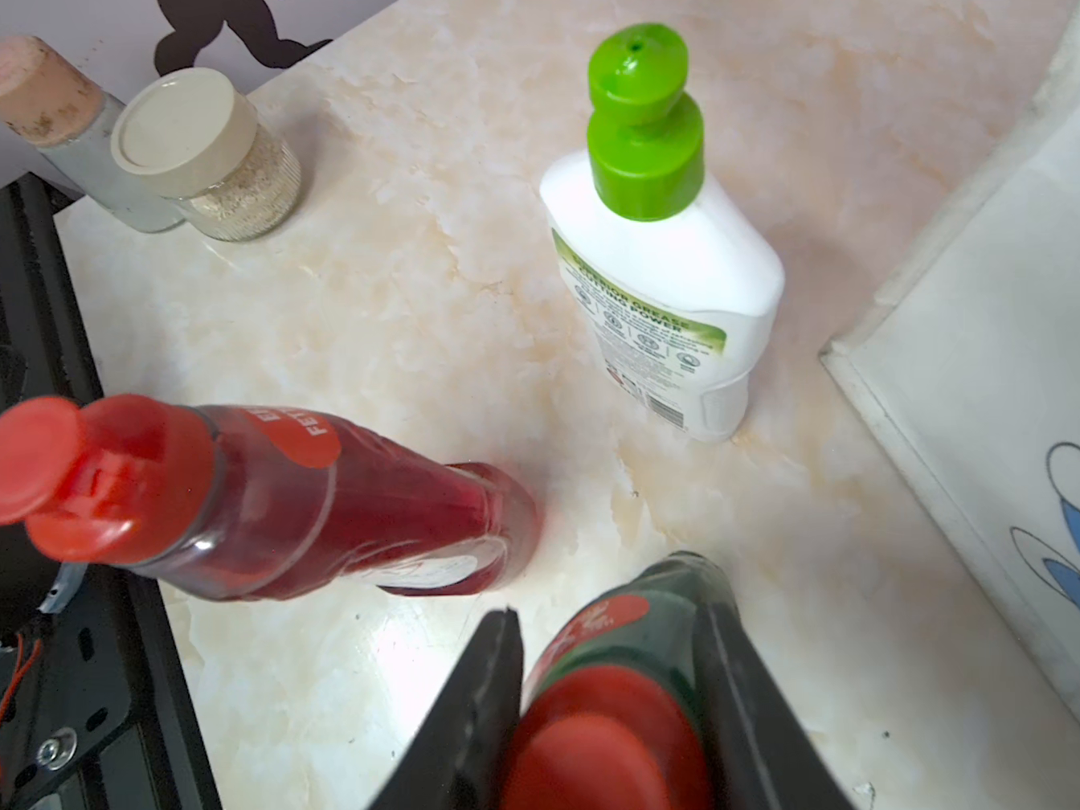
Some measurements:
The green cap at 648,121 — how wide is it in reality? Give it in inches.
1.1 in
